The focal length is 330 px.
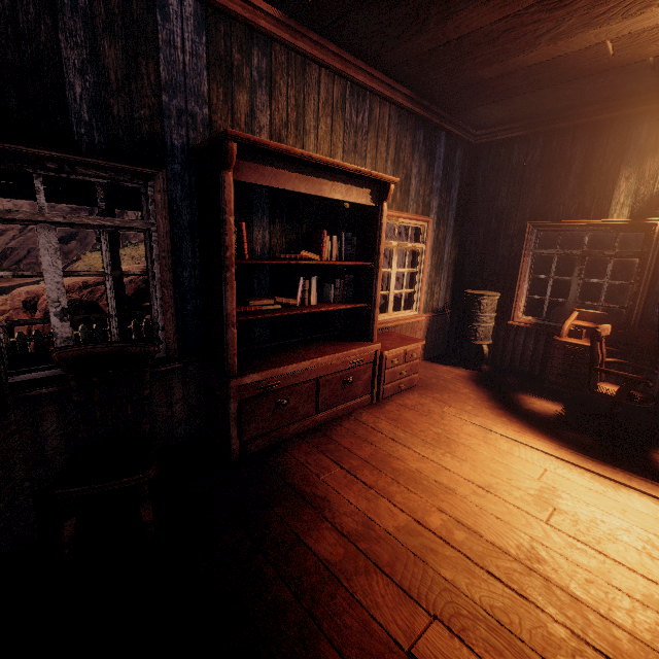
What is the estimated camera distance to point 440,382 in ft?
16.5

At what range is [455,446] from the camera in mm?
3367

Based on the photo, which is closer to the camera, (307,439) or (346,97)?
(307,439)

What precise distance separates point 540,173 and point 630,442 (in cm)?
393

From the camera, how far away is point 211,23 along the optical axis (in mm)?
2699

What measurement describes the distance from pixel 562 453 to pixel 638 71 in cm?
423

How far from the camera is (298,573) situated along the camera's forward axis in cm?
198

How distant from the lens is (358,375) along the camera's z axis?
3.94 meters

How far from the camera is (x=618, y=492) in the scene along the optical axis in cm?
280

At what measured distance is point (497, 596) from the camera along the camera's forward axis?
190 centimetres

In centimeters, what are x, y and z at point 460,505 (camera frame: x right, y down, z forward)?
(103, 137, 258)

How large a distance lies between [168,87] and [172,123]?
250 millimetres

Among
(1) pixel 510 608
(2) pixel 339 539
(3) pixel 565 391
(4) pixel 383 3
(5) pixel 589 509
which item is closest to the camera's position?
(1) pixel 510 608

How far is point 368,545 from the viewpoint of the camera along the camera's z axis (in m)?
2.19

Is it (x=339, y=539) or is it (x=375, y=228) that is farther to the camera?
(x=375, y=228)

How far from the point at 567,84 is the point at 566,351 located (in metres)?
3.32

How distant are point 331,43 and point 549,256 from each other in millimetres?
13400

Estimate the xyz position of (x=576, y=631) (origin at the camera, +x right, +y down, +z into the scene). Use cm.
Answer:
(130, 159, 174)

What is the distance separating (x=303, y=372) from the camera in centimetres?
334

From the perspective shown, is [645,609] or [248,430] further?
[248,430]

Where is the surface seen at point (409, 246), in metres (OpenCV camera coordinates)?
(1.24, -1.29, 5.11)

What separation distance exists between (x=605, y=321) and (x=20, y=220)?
6420 millimetres

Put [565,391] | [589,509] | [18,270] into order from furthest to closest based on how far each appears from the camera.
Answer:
1. [18,270]
2. [565,391]
3. [589,509]
